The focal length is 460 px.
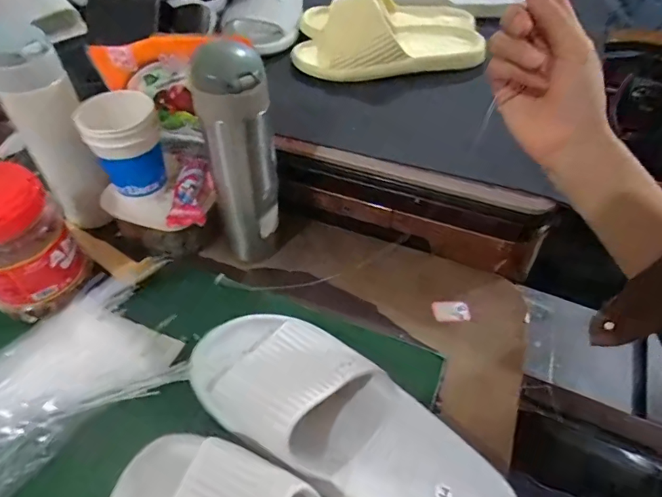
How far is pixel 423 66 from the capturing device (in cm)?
57.6

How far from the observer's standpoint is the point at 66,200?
1.765 feet

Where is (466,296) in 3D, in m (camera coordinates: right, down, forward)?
(0.144, 0.050, 0.492)

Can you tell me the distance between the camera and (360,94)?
1.833ft

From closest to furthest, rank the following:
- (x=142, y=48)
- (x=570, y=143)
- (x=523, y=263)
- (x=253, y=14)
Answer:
(x=570, y=143) < (x=142, y=48) < (x=523, y=263) < (x=253, y=14)

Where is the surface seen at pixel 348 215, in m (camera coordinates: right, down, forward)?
(0.022, -0.041, 0.551)

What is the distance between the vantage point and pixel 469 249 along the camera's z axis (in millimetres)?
509

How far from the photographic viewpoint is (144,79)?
45.5cm

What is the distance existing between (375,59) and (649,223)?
362 millimetres

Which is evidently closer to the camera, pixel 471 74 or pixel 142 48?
pixel 142 48

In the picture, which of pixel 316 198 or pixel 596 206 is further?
pixel 316 198

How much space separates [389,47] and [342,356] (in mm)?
379

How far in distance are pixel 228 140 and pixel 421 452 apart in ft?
1.014

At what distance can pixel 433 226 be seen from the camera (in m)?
0.507

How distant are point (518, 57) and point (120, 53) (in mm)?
362

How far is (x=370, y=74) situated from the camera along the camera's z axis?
58.1 cm

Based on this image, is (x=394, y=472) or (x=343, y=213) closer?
(x=394, y=472)

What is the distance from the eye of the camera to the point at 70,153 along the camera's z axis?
1.631 feet

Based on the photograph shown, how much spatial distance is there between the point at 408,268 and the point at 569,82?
0.270m

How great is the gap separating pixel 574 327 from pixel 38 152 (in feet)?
4.329

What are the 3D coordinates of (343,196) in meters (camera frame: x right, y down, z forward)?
(0.015, -0.061, 0.532)

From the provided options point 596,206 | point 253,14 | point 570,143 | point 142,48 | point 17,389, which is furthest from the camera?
point 253,14

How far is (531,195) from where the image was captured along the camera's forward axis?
44.4cm
